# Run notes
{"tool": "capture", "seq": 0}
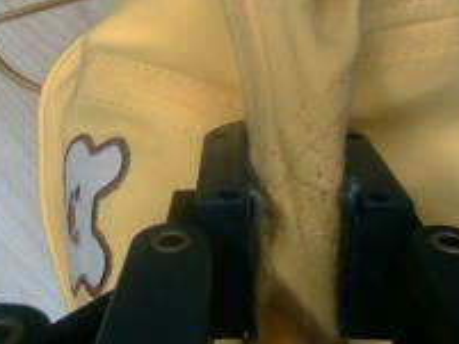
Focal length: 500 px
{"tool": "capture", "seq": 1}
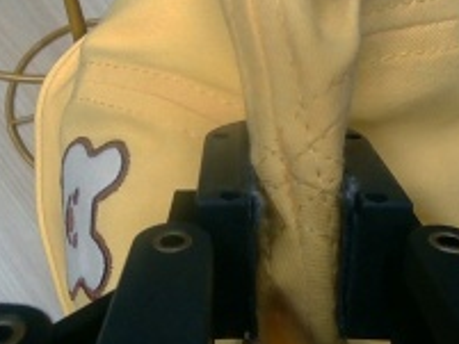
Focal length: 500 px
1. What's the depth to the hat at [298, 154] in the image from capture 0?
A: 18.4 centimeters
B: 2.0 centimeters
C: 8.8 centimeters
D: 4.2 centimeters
C
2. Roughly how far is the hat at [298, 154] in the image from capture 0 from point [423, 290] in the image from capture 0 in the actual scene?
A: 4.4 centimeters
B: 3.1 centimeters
B
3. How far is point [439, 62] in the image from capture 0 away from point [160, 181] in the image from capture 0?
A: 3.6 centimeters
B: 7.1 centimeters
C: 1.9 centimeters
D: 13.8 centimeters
B
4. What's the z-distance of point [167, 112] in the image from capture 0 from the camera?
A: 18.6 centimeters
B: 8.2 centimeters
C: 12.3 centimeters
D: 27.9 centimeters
C
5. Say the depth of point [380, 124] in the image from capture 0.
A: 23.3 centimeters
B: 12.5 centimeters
B
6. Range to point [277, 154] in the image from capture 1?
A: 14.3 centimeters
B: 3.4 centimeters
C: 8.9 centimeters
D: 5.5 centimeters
C
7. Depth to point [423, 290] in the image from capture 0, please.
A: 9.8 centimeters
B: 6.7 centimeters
B
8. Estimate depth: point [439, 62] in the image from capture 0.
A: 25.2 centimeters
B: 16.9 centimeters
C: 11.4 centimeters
C
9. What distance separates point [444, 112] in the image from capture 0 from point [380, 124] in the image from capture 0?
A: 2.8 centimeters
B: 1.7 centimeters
B
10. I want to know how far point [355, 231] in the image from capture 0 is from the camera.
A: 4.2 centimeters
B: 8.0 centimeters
B
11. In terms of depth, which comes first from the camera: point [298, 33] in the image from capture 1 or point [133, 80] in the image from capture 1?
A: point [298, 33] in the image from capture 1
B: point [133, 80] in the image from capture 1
A
